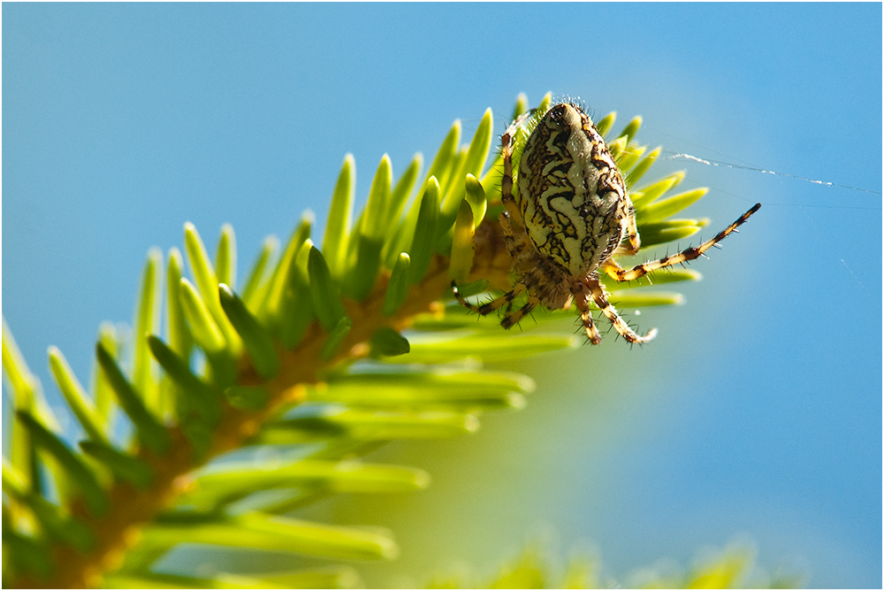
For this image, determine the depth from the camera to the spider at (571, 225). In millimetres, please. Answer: 58 millimetres.
